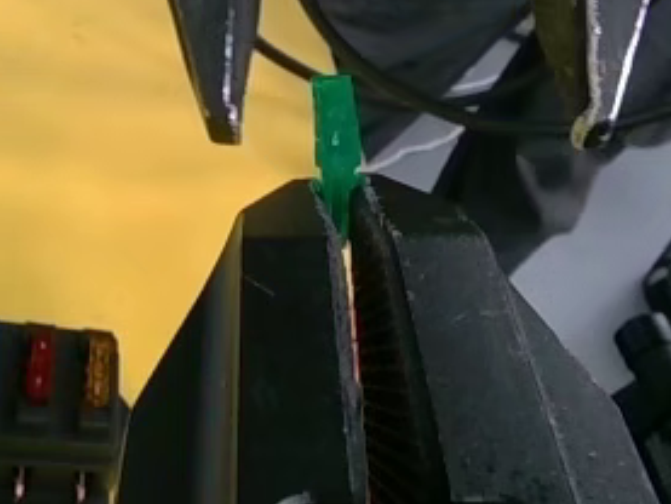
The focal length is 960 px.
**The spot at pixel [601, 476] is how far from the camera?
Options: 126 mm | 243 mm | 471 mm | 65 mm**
65 mm

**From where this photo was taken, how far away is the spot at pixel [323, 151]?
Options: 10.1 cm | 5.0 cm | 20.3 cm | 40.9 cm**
10.1 cm

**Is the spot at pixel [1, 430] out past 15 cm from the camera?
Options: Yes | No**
Yes

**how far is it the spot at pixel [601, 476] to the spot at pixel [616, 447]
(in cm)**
0.3 cm

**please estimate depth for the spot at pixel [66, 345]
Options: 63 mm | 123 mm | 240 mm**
240 mm

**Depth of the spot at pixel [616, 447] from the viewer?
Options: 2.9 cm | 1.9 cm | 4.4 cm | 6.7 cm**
6.7 cm

